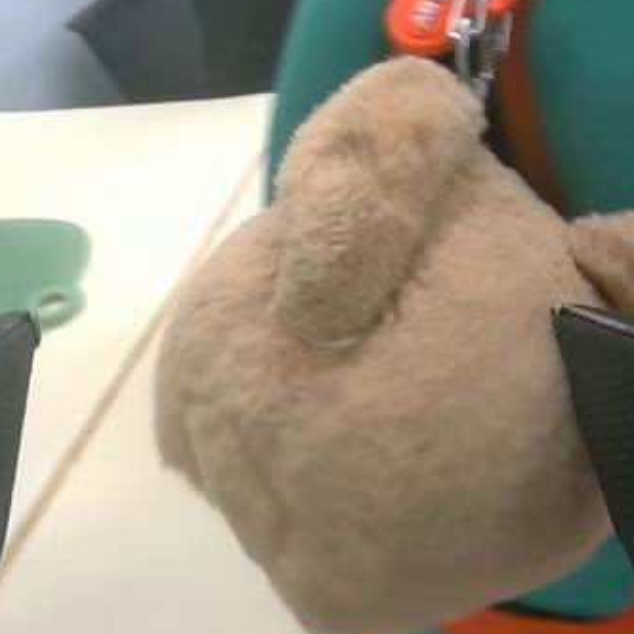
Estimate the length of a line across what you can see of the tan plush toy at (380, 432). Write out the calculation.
Physical span ~ 6.4 cm
Edge pixels: (271, 585), (543, 205)
Span in pixels = sqrt((543 - 271)**2 + (585 - 205)**2) = 467 px
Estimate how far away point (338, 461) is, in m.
0.093
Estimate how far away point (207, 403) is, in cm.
10.1
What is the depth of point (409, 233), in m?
0.094
